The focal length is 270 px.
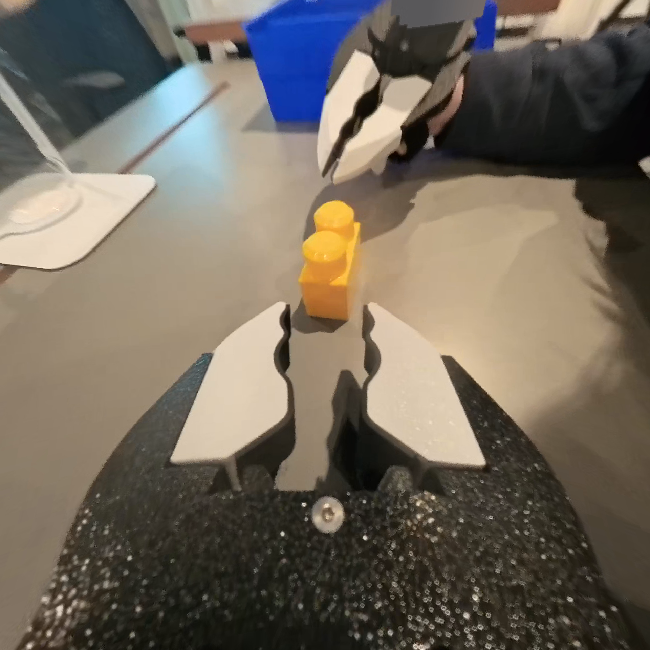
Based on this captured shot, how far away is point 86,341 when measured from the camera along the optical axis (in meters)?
0.215

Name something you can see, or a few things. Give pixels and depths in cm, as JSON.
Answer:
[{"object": "grey table", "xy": [141, 352], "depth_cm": 20.3}, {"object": "dark sleeve", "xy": [545, 106], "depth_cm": 24.1}, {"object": "yellow two-stud mega block", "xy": [328, 270], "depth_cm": 16.4}, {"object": "blue bin", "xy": [292, 67], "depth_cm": 34.7}]

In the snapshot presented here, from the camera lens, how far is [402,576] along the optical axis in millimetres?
43

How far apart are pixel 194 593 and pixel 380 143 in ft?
0.768

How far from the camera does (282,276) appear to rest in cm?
23.2

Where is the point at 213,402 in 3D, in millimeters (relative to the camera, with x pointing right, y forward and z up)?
(-31, 76, -22)

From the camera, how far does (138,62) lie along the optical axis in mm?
930

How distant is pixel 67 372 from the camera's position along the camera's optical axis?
20.0cm

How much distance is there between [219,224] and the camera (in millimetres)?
283

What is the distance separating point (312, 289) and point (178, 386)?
111 mm

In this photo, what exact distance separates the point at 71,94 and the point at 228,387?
1.019 meters

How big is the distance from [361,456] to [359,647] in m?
0.115

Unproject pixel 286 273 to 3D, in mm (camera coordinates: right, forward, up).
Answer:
(-33, 234, 44)

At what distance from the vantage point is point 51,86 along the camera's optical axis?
29.71 inches

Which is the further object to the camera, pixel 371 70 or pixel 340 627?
pixel 371 70

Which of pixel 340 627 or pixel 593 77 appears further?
pixel 593 77

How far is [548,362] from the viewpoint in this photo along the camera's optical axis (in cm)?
16.7

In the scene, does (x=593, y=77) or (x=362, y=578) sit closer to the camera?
(x=362, y=578)
